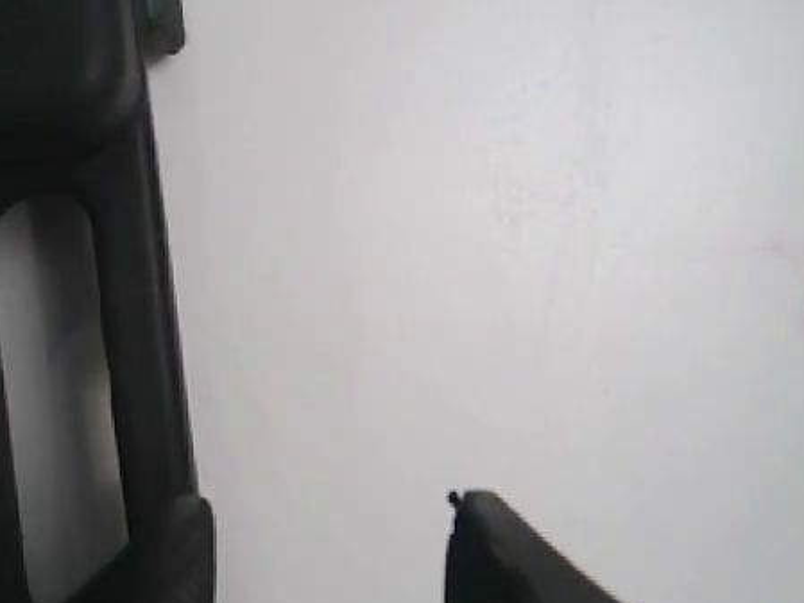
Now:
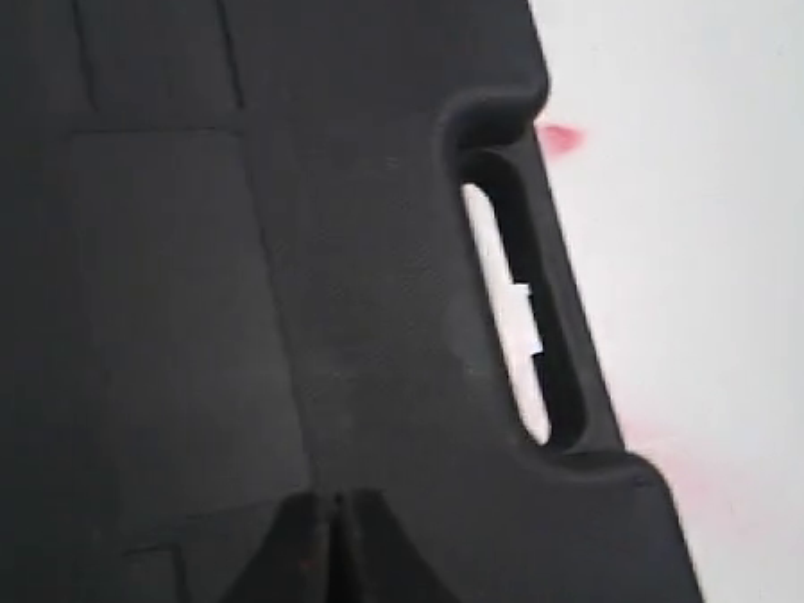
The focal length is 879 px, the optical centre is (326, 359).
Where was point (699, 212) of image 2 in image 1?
out of view
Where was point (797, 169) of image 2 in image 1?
out of view
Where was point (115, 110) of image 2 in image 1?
out of view
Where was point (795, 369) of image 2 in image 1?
out of view
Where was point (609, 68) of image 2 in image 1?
out of view
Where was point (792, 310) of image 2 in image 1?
out of view
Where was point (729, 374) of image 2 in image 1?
out of view
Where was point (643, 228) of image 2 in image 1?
out of view
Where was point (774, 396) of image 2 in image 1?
out of view
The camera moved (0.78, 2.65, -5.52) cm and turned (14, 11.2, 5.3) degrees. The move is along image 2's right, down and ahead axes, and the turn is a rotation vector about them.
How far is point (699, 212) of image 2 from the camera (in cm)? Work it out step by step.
Match in image 1: out of view, so can't triangulate
Depth ≈ 33.7 cm
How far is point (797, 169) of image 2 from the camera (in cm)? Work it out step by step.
Match in image 1: out of view, so can't triangulate
Depth ≈ 35.6 cm
